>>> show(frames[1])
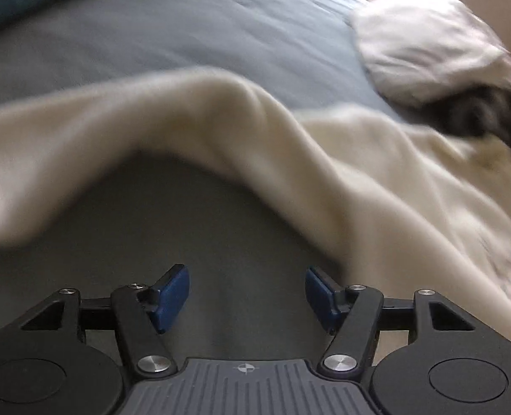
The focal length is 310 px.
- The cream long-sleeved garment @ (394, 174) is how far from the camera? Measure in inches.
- 9.1 inches
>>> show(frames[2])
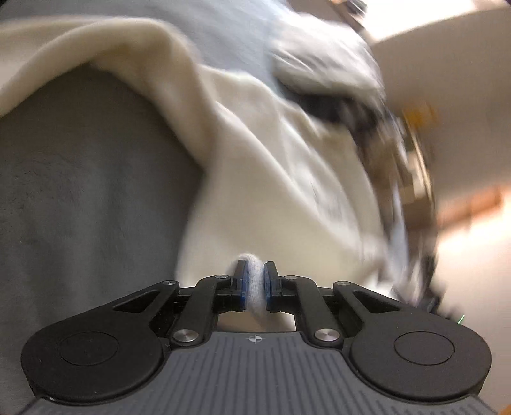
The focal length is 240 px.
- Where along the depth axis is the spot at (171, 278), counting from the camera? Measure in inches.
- 6.9 inches
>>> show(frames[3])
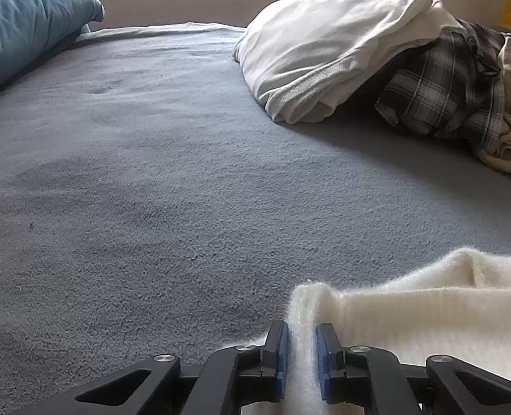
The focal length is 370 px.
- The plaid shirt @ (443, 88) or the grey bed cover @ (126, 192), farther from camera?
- the plaid shirt
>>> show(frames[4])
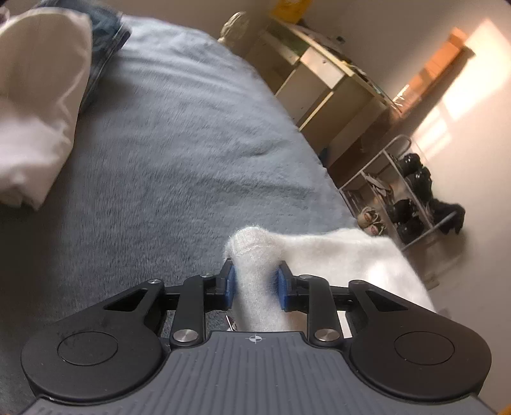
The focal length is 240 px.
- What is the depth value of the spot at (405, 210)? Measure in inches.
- 39.3 inches
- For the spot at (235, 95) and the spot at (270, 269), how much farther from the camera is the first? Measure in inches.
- 11.9 inches
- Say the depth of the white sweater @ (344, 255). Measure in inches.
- 7.6 inches
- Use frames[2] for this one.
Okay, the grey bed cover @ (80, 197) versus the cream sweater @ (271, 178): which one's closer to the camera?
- the grey bed cover
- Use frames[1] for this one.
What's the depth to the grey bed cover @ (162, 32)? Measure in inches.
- 12.0 inches
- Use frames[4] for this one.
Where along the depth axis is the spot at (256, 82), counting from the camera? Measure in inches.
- 22.7 inches
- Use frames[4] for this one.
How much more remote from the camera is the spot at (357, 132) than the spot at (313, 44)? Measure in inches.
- 11.0 inches
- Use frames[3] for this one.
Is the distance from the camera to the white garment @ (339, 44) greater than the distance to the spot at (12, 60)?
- no
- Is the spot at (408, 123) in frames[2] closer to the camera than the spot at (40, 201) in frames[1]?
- no
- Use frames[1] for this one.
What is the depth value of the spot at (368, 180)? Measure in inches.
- 7.8 inches
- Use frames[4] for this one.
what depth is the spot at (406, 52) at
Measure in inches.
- 39.7 inches
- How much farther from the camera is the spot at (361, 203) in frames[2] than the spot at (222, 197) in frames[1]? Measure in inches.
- 9.3 inches
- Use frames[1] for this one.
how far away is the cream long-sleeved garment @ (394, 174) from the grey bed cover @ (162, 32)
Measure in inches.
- 11.2 inches
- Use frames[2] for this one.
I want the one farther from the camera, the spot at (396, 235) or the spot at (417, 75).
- the spot at (417, 75)
